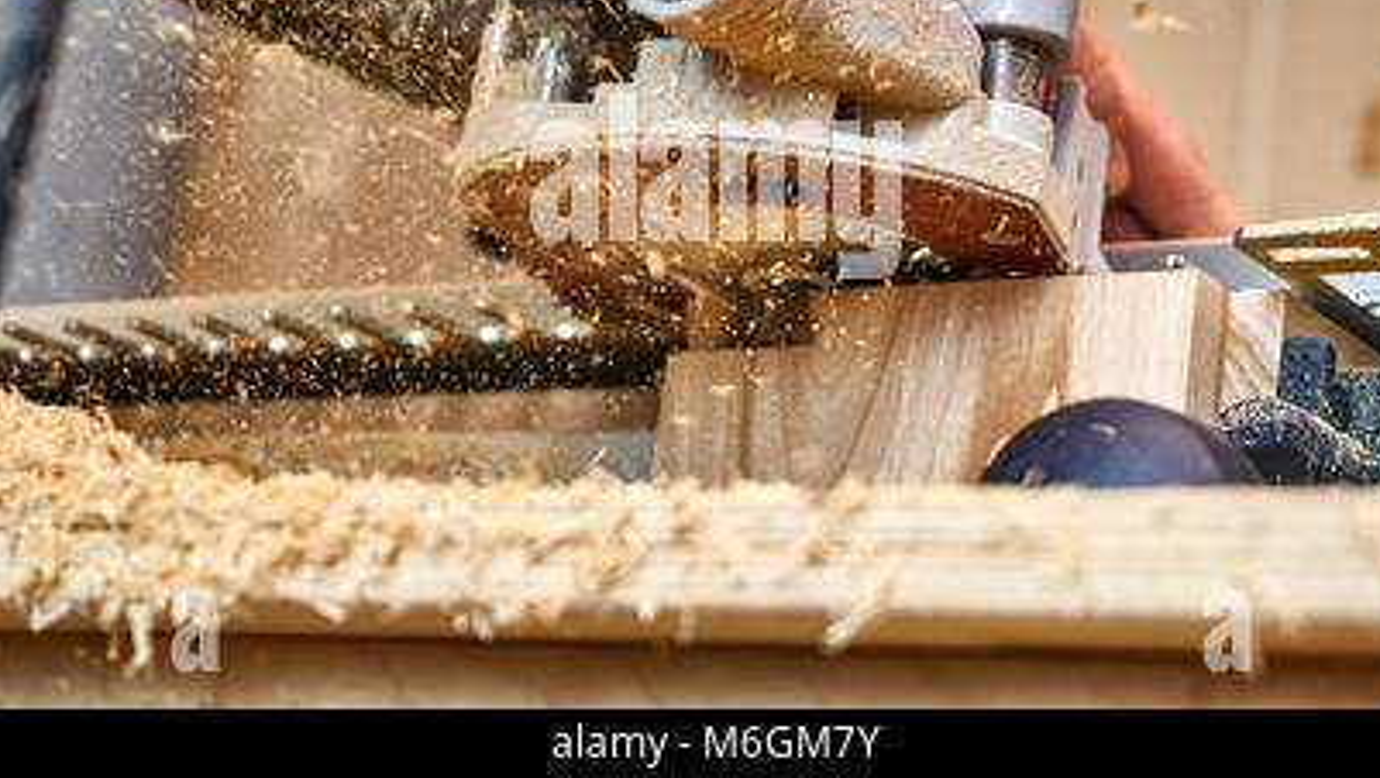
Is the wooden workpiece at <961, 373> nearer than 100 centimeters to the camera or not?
yes
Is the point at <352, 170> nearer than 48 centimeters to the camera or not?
no
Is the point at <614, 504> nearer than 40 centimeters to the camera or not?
no
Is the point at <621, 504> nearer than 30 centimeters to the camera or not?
no
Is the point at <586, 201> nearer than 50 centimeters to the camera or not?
no
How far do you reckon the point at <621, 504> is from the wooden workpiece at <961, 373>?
24.6 centimeters
